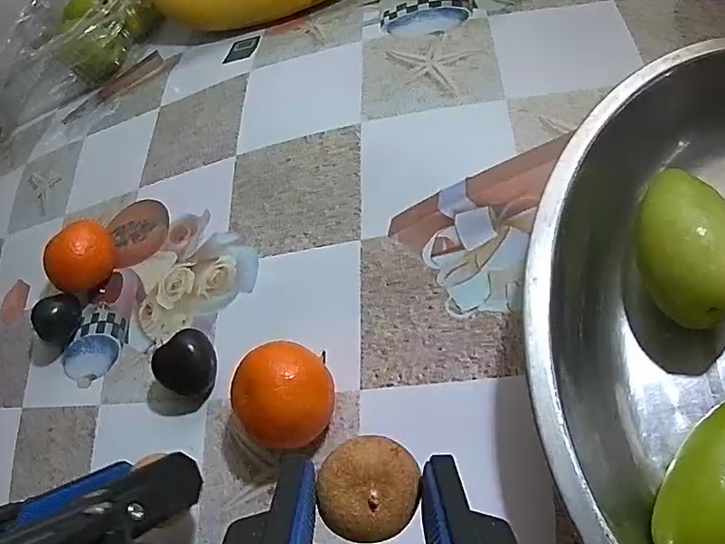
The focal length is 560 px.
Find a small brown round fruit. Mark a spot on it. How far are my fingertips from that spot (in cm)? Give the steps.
Where the fingertips would meet: at (365, 483), depth: about 12.9 cm
Small brown round fruit: at (366, 493), depth: about 12.1 cm
Ahead = object depth - fingertip depth = 12.1 - 12.9 = -0.8 cm
Right of the fingertips: about 0.0 cm
Down from the fingertips: about 0.0 cm
Total distance = sqrt(ahead^2 + right^2 + down^2) = sqrt((-0.8)^2 + 0.0^2 + 0.0^2) = 0.8 cm
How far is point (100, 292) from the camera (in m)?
0.272
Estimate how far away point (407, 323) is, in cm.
20.3
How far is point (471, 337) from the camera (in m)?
0.193
